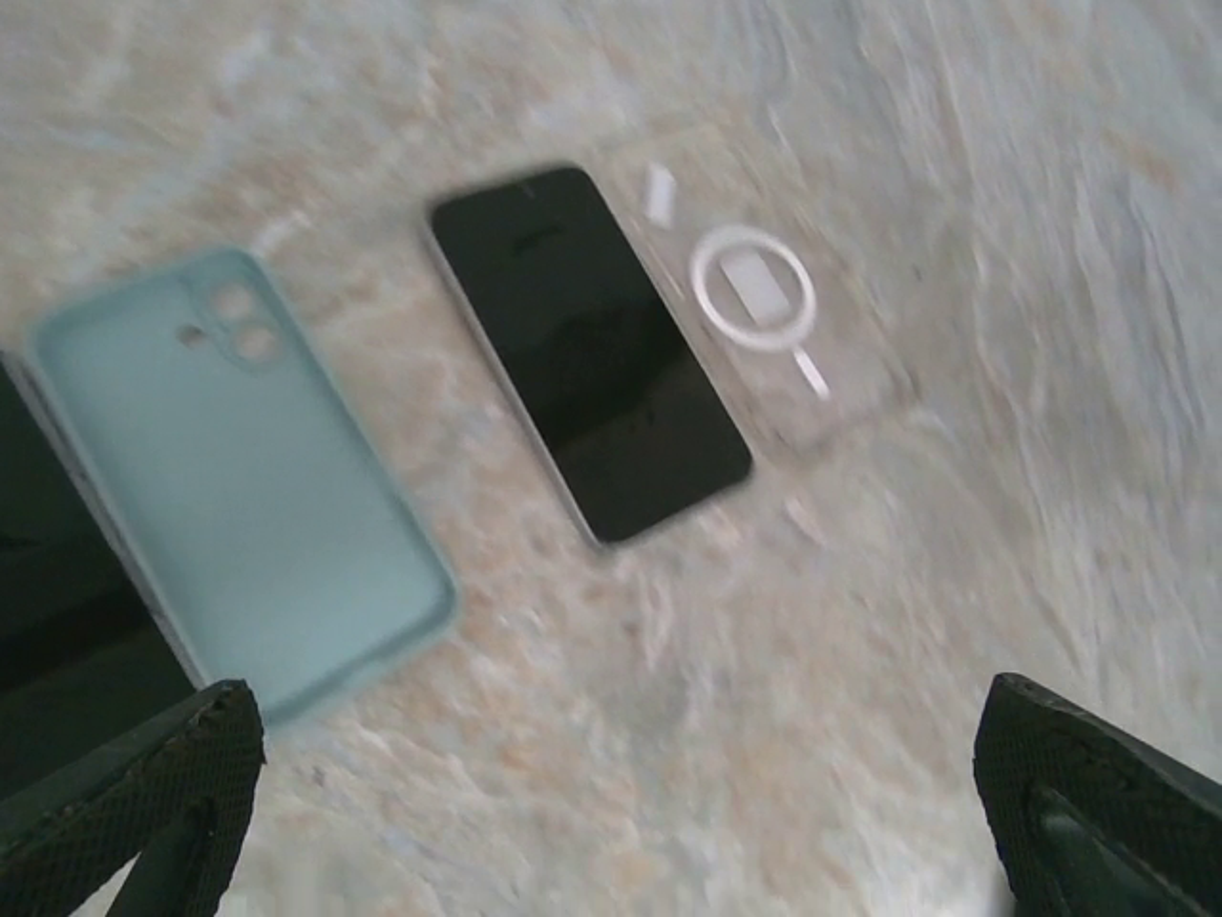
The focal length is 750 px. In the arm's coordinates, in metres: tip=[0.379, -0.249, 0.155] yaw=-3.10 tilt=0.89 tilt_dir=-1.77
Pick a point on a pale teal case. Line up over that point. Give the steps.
Pale teal case: pixel (287, 562)
Where the gripper would land: (483, 743)
Error right in the image ≈ -0.062 m
Error up in the image ≈ 0.052 m
Image right, in the arm's axes = (cos(yaw), sin(yaw)) = (cos(-3.10), sin(-3.10)) = (-0.999, -0.042)
Image up, in the arm's axes = (-sin(yaw), cos(yaw)) = (0.042, -0.999)
Move = error right × image right + error up × image up = -0.062 × (-0.999, -0.042) + 0.052 × (0.042, -0.999) = (0.064, -0.049) m
Goal = tip + move = (0.379, -0.249) + (0.064, -0.049) = (0.443, -0.298) m
Length of the move = √(0.064² + (-0.049)²) = 0.081 m
Lined up before moving (within 0.02 m)? 0.081 ≥ 0.02, so no
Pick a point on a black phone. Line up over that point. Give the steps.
Black phone: pixel (90, 667)
Where the gripper would land: (483, 743)
Error right in the image ≈ -0.107 m
Error up in the image ≈ 0.018 m
Image right, in the arm's axes = (cos(yaw), sin(yaw)) = (cos(-3.10), sin(-3.10)) = (-0.999, -0.042)
Image up, in the arm's axes = (-sin(yaw), cos(yaw)) = (0.042, -0.999)
Move = error right × image right + error up × image up = -0.107 × (-0.999, -0.042) + 0.018 × (0.042, -0.999) = (0.108, -0.013) m
Goal = tip + move = (0.379, -0.249) + (0.108, -0.013) = (0.487, -0.262) m
Length of the move = √(0.108² + (-0.013)²) = 0.109 m
Lined up before moving (within 0.02 m)? 0.109 ≥ 0.02, so no
